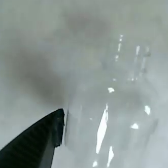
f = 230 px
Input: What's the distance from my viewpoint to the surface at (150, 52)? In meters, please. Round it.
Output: 0.14 meters or so.
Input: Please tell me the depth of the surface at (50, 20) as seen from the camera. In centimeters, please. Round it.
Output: Estimated at 13 centimeters.
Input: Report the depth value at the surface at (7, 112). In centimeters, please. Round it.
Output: Its depth is about 14 centimeters.
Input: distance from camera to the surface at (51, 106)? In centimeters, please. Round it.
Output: Its depth is about 15 centimeters.
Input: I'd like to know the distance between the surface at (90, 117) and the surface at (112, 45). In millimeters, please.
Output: ~47 millimeters
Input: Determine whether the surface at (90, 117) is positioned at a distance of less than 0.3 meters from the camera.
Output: Yep.
